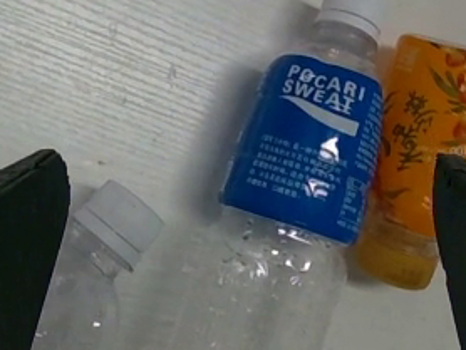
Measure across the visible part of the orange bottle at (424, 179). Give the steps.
Real span ≈ 11.5 cm
Endpoints: (393, 283), (465, 49)
Span in pixels = √((465 - 393)² + (283 - 49)²) = 245 px
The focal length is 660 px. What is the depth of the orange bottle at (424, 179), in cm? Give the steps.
Depth = focal length · real span / span in pixels = 660 · 11.5 / 245 = 31.0 cm
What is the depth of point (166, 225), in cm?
30.1
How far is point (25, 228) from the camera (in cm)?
12.6
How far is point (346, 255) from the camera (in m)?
0.34
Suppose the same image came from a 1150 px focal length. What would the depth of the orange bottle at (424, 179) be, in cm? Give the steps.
Depth = focal length · real span / span in pixels = 1150 · 11.5 / 245 = 54.0 cm
